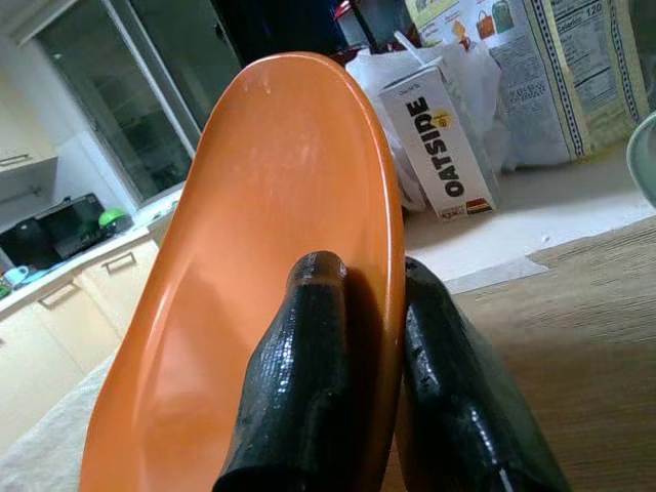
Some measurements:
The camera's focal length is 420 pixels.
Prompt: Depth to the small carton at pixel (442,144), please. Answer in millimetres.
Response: 293

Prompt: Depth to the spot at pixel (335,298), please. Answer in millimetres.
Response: 69

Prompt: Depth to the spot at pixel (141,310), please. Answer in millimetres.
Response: 270

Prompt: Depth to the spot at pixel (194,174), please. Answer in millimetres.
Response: 258

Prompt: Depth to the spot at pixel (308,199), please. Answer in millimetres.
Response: 144

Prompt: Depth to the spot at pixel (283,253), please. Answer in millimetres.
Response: 155

